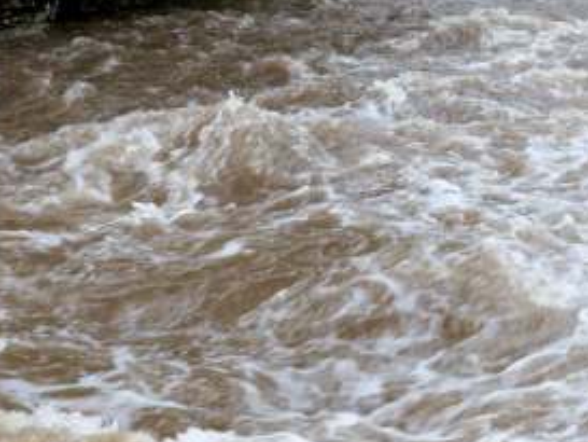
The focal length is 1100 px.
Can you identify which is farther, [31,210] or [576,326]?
[31,210]

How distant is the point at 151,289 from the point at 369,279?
88 cm

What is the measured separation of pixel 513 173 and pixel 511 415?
2.63 m

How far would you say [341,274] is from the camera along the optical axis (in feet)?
14.8

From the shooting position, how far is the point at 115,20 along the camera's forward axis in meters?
11.1

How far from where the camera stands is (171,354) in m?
3.93

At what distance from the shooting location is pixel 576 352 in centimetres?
365

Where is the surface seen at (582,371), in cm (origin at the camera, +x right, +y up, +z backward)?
(91, -47, -350)

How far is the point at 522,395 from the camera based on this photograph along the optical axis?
342 centimetres

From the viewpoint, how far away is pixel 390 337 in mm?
3985

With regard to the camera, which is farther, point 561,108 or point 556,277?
point 561,108

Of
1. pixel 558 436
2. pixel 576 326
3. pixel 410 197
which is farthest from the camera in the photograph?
pixel 410 197

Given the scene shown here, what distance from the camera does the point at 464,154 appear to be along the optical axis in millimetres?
6149

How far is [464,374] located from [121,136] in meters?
3.61

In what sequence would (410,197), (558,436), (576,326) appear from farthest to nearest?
(410,197)
(576,326)
(558,436)

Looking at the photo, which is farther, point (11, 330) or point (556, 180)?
point (556, 180)

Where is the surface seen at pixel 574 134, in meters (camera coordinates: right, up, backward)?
(1.63, 0.50, -6.42)

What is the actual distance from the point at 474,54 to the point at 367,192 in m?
3.75

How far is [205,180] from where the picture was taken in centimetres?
596

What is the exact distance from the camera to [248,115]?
6757 mm

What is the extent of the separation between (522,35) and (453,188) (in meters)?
4.50

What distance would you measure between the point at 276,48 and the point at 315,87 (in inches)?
66.7

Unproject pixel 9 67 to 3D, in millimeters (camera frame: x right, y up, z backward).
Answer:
(-2418, 1299, -9238)
